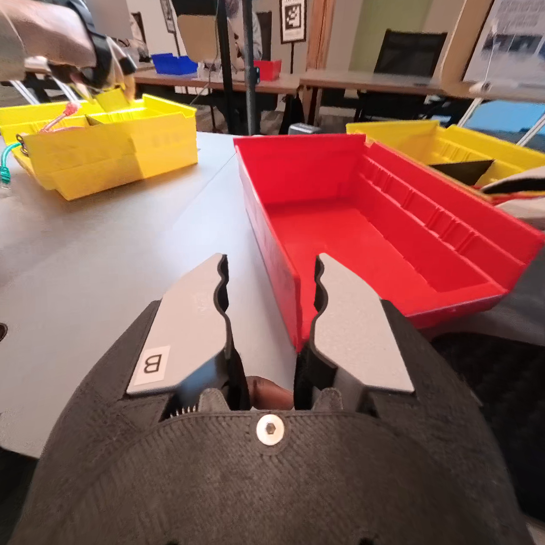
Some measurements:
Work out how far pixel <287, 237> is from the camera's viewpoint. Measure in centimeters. The camera is 33.1 centimeters from pixel <287, 237>.
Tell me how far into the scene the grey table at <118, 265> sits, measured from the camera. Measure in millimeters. 286 millimeters, roughly.
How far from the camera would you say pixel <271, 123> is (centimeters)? It's about 323.2 centimeters away.
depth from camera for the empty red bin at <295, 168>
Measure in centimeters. The empty red bin at <295, 168> sits about 36.4 centimeters away.
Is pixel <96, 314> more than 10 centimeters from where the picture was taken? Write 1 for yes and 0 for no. 1
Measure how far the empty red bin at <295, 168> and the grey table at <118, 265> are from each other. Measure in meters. My estimate is 0.289 meters.
